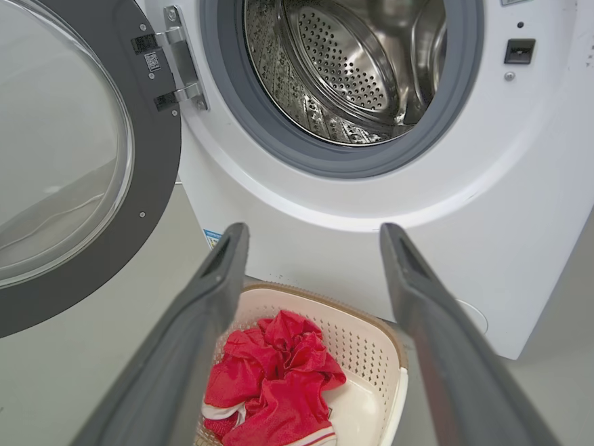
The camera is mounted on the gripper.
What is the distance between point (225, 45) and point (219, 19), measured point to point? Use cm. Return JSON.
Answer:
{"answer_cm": 3.4}
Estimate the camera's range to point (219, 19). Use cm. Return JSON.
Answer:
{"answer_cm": 42.3}
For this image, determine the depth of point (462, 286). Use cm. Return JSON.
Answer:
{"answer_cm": 47.1}
